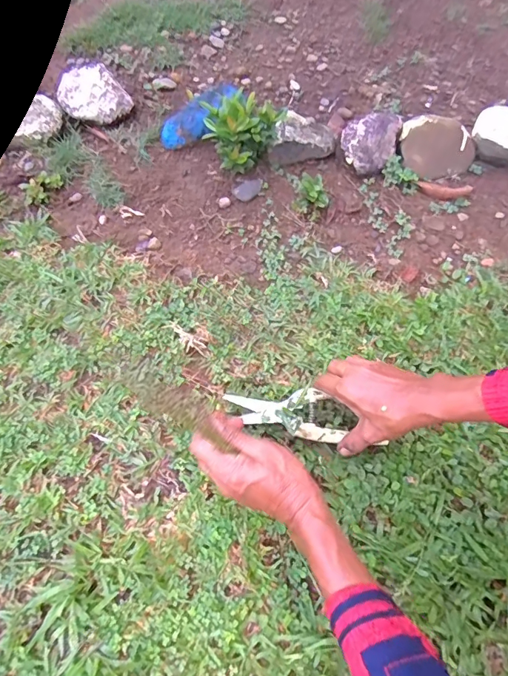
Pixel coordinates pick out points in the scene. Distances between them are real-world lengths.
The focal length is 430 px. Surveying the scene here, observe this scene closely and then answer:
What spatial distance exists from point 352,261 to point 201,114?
37.3 centimetres

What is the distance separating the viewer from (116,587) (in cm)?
43.2

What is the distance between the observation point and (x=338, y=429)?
48.6cm

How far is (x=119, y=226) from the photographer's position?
686 millimetres

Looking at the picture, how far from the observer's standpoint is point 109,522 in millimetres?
463

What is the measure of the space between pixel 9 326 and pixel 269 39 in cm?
84.9

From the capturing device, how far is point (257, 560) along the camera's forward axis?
0.446 m

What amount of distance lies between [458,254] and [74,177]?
0.630m

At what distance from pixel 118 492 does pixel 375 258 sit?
1.565 feet

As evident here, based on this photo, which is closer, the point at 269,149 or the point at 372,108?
the point at 269,149

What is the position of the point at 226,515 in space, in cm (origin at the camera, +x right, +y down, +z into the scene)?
(-3.0, 19.1, 46.2)

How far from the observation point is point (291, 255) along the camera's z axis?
2.141 feet

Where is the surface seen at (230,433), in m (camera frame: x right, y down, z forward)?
(-0.021, 0.086, 0.392)

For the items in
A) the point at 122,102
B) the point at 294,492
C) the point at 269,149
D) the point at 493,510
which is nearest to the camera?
the point at 294,492

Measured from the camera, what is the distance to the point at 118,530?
461 millimetres

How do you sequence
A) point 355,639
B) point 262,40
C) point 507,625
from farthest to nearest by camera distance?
point 262,40, point 507,625, point 355,639

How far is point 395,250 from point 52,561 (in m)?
0.601

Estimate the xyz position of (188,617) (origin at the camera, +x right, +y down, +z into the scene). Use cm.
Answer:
(-6.4, 27.2, 41.9)

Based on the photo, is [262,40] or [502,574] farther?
[262,40]

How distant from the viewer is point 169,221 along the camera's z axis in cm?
69.4

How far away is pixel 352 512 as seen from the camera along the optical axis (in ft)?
1.535

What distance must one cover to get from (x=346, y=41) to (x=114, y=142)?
1.877 feet

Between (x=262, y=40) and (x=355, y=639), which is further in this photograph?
(x=262, y=40)
